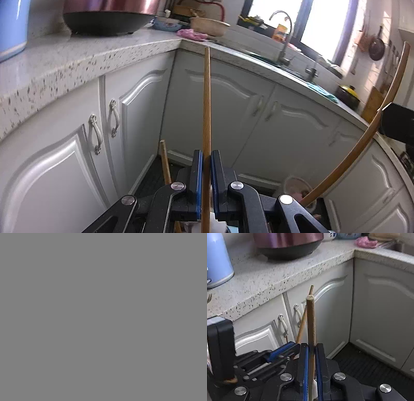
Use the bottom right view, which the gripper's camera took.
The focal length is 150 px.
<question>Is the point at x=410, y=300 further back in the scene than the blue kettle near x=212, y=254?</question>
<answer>yes</answer>
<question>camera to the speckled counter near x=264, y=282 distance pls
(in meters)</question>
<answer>~0.433 m</answer>
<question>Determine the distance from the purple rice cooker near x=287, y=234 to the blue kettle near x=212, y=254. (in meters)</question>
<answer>~0.288 m</answer>
